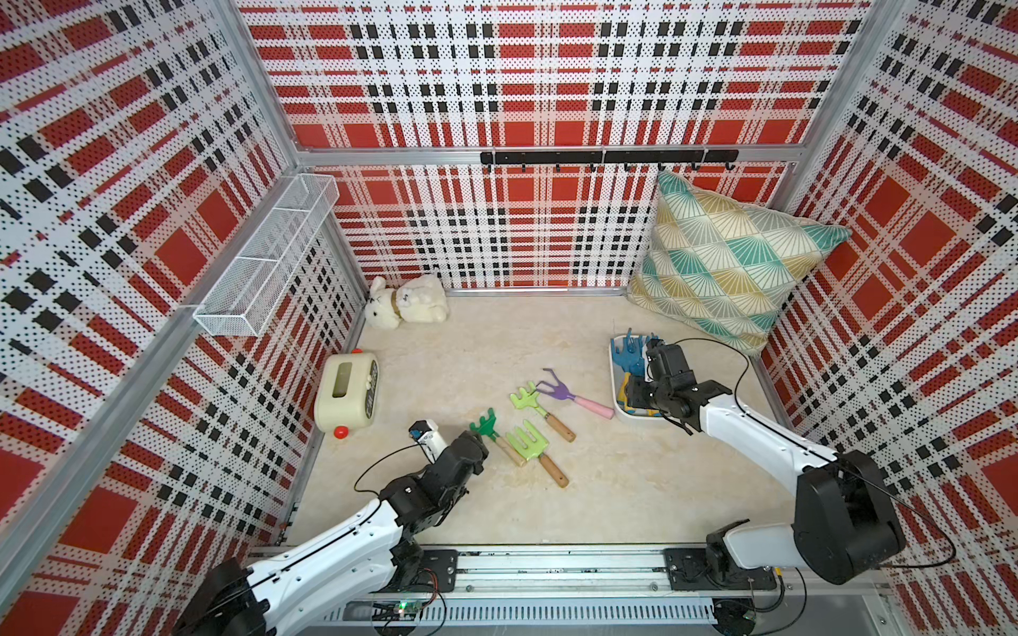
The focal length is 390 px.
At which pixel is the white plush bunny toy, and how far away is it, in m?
(423, 298), 1.067 m
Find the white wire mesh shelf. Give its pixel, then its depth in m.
(241, 301), 0.699 m
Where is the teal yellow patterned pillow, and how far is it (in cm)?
(718, 267), 93.6 cm
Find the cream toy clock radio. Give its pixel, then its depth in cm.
(347, 389), 90.0 cm
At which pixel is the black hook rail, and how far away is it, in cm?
(694, 156), 90.9 cm
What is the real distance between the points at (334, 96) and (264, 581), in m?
0.879
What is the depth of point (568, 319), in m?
1.184
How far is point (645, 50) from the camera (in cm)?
77.1
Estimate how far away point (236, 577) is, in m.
0.437
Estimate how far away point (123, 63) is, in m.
0.547
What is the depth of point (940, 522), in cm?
64.1
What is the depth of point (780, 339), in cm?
104.9
